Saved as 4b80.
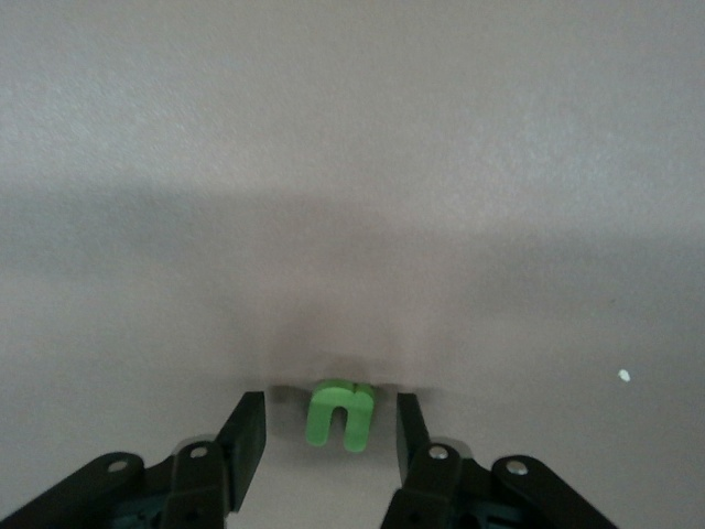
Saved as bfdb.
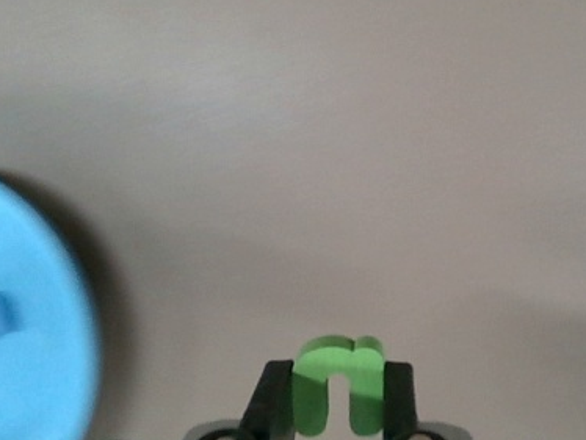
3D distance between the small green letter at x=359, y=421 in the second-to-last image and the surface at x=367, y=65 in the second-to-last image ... 5 inches
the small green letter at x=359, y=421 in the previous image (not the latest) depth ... 6 inches
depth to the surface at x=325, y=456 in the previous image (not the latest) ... 6 inches
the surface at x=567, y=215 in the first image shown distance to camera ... 6 inches
